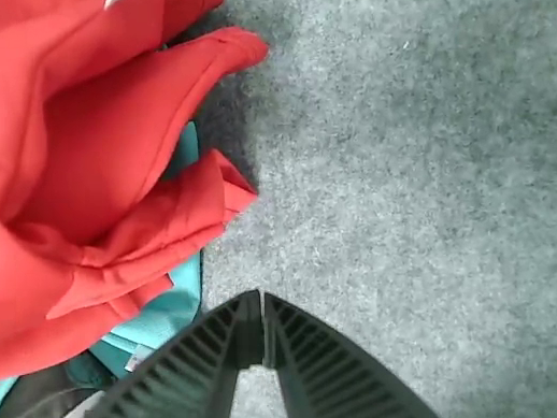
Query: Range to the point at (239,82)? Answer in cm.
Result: ~23.2 centimetres.
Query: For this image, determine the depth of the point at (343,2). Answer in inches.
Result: ~8.7 inches.
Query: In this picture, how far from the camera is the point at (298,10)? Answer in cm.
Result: ~22.3 centimetres.
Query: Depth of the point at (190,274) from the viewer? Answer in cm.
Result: ~23.8 centimetres.
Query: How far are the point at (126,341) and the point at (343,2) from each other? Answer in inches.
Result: ~7.2 inches.
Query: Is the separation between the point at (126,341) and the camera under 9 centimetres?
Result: Nope.
